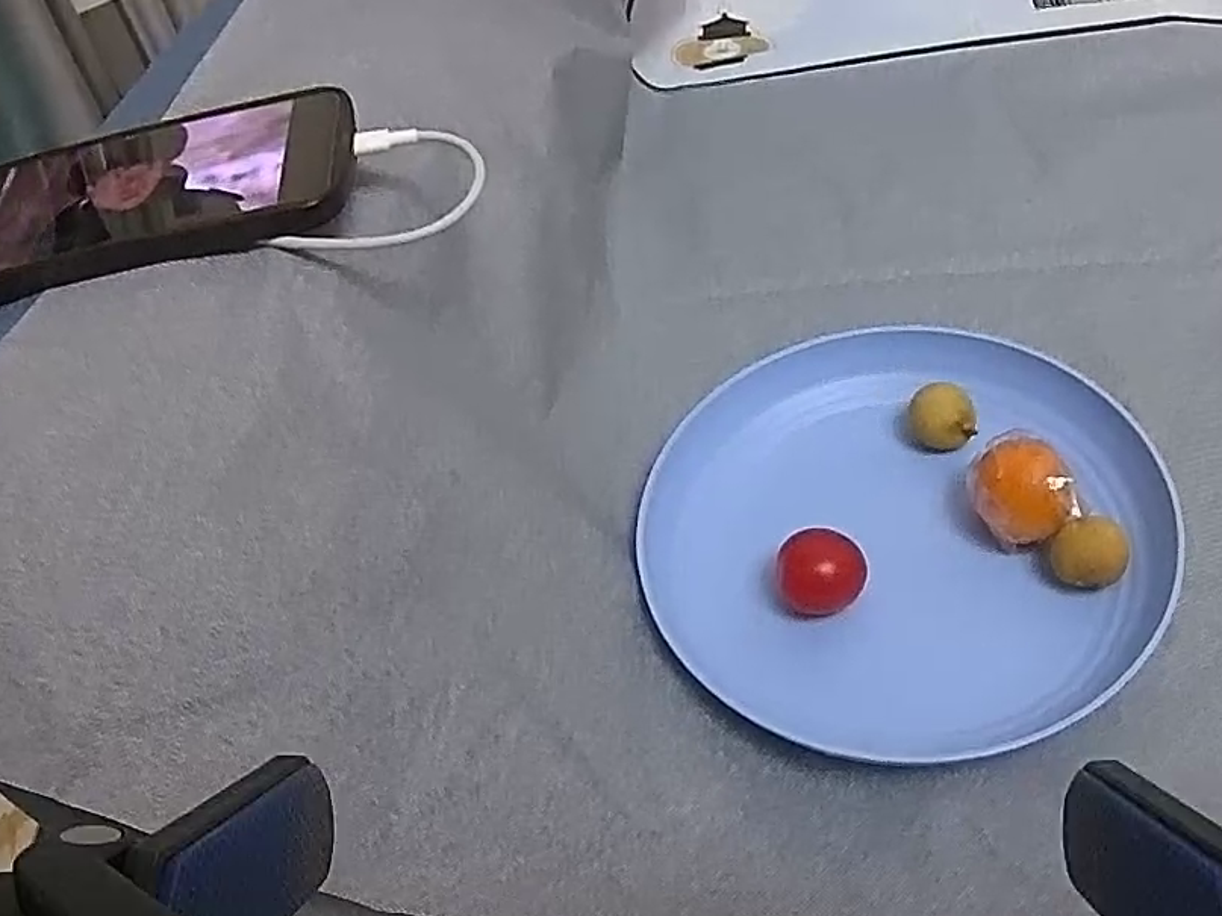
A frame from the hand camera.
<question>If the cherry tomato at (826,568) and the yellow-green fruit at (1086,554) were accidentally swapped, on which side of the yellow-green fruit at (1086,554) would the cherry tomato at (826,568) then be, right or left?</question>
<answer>Right</answer>
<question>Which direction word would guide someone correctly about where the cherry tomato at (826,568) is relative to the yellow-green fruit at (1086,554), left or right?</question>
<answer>Left</answer>
